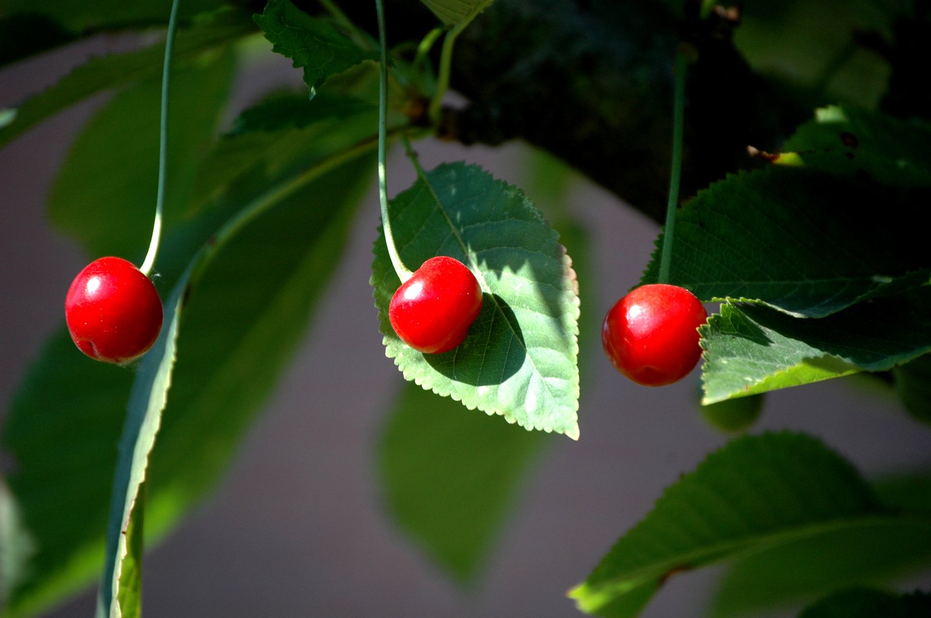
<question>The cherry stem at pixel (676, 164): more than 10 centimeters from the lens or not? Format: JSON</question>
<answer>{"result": true}</answer>
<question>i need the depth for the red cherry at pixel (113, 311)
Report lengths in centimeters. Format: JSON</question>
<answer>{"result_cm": 22.4}</answer>
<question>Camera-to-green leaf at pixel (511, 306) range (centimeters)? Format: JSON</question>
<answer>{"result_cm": 23.2}</answer>
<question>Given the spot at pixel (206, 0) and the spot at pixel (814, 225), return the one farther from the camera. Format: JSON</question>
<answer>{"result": "spot at pixel (206, 0)"}</answer>
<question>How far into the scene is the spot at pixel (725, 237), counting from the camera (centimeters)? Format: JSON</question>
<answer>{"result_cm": 24.2}</answer>
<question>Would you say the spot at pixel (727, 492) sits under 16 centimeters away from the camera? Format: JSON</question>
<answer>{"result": false}</answer>
